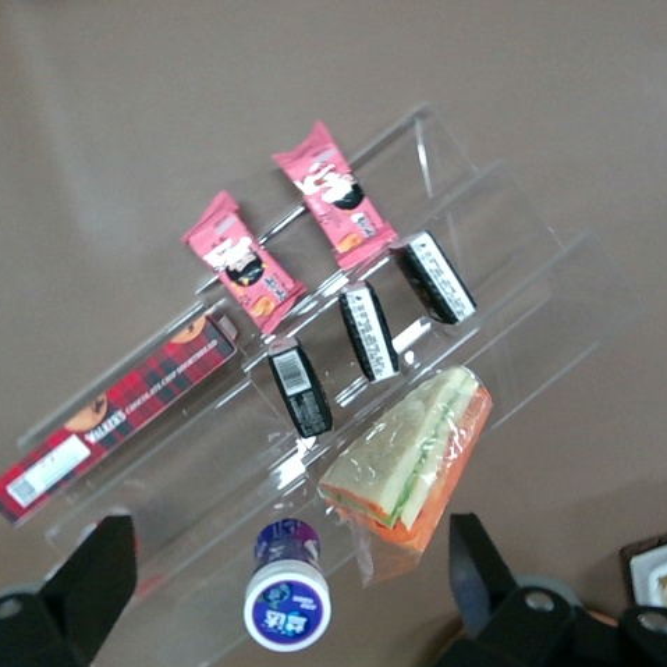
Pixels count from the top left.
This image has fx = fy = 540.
the sandwich at (415, 453) forward offset from the fingertips along the gripper's pointing direction: 182 mm
the blue-capped bottle at (288, 603) depth along approach from the fingertips: 165 mm
horizontal and vertical end effector correction for the blue-capped bottle at (288, 603): left 17 mm / down 139 mm
